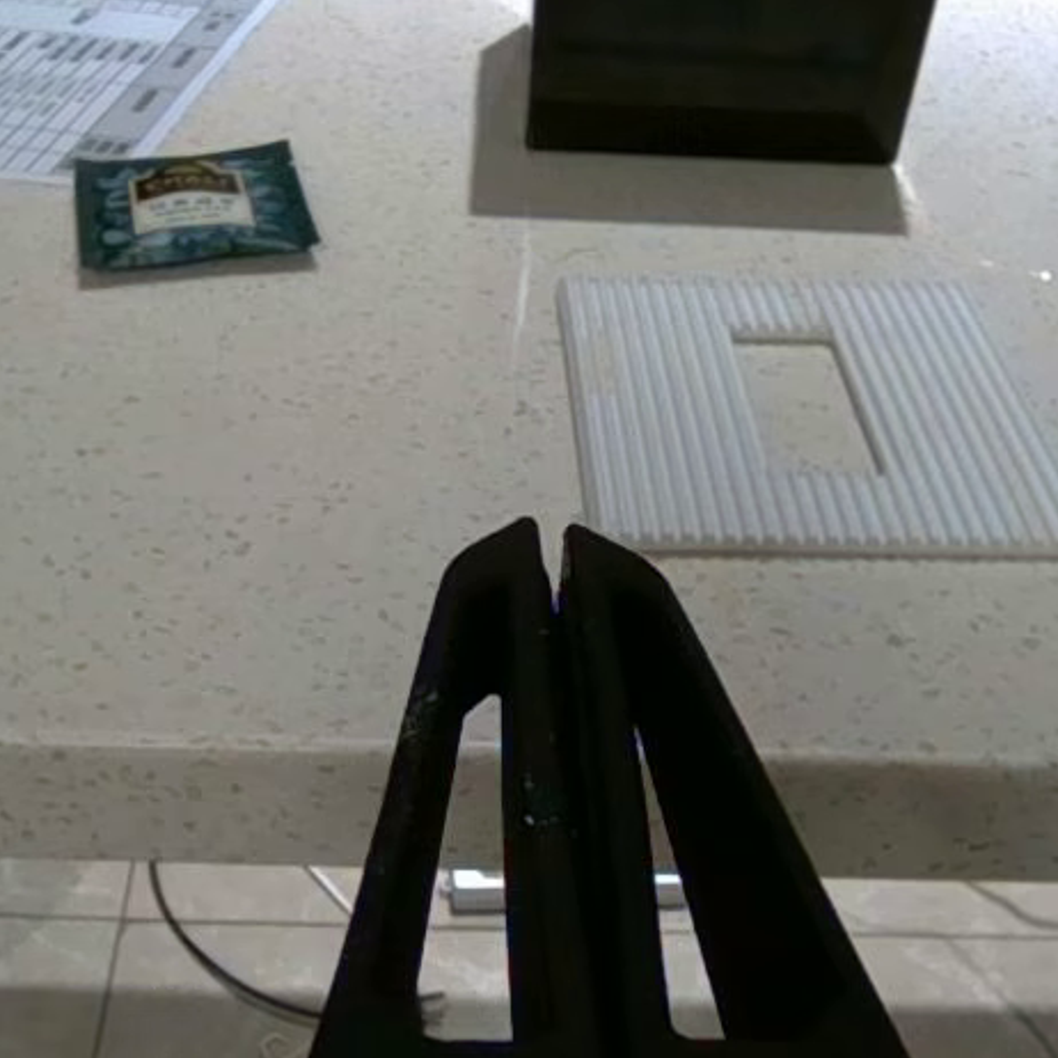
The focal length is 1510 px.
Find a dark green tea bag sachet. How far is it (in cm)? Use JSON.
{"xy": [172, 209], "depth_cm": 48.6}
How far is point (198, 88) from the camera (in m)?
0.575
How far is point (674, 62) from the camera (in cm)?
51.2
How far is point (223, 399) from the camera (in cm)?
41.5
